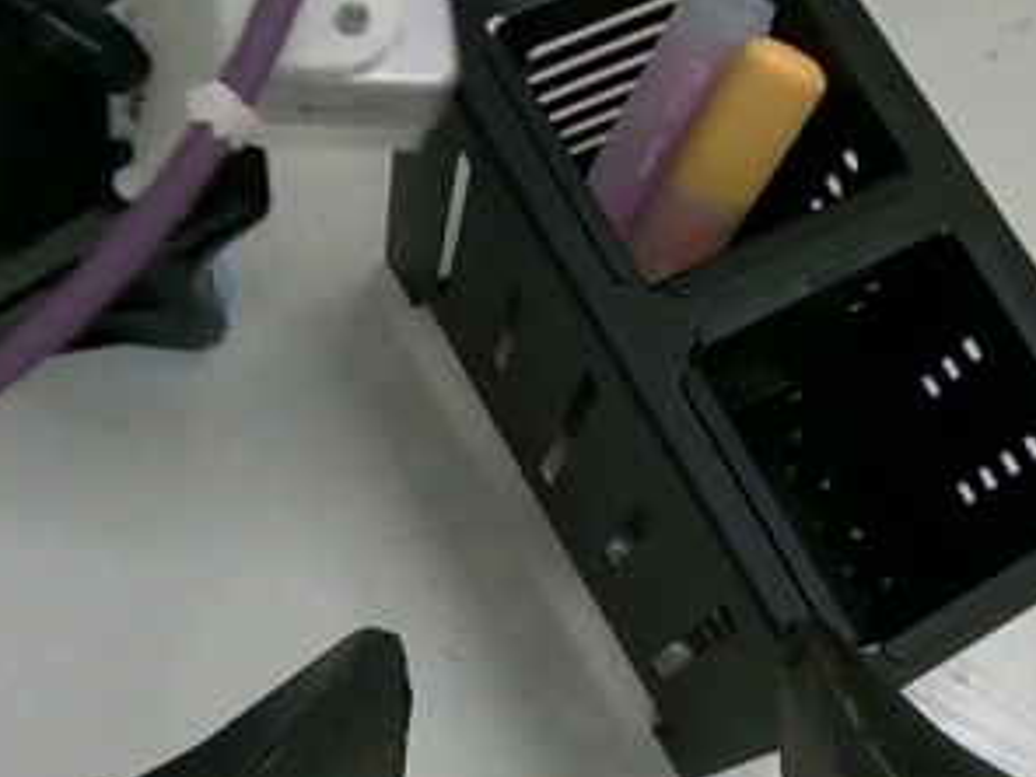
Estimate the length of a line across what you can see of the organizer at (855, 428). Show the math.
Physical span ≈ 14.6 cm
Edge pixels: (505, 439), (971, 174)
Span in pixels = √((971 - 505)² + (439 - 174)²) = 536 px
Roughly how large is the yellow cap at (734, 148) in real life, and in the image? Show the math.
Physical span ≈ 4.4 cm
Edge pixels: (703, 201), (793, 51)
Span in pixels = √((793 - 703)² + (201 - 51)²) = 175 px
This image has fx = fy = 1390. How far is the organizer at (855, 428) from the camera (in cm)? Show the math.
Depth = focal length × physical span / span in pixels = 1390 × 14.6 / 536 = 37.9 cm
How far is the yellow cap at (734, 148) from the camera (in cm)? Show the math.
Depth = focal length × physical span / span in pixels = 1390 × 4.4 / 175 = 34.9 cm
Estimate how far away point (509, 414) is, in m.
0.397
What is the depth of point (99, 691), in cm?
38.0
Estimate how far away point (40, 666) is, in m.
0.379
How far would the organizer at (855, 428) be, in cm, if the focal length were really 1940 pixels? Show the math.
Depth = focal length × physical span / span in pixels = 1940 × 14.6 / 536 = 52.8 cm
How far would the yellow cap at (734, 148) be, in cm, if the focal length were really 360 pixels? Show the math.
Depth = focal length × physical span / span in pixels = 360 × 4.4 / 175 = 9.1 cm
